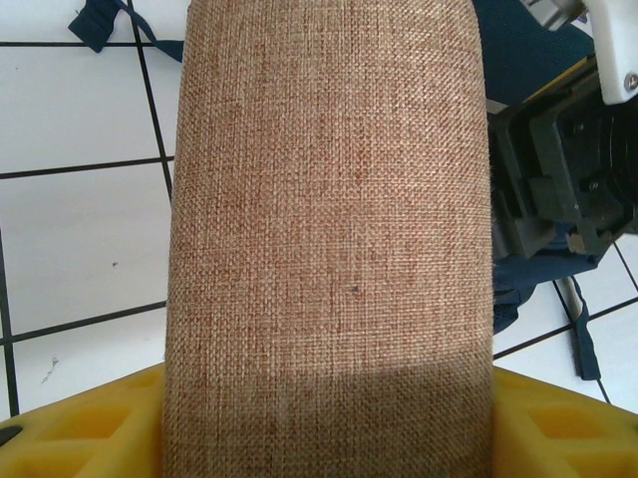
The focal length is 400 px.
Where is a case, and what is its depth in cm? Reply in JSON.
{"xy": [329, 219], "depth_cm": 6.7}
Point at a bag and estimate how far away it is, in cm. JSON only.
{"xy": [518, 49], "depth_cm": 28.7}
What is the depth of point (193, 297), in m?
0.067
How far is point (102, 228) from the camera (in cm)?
24.6
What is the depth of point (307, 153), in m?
0.068
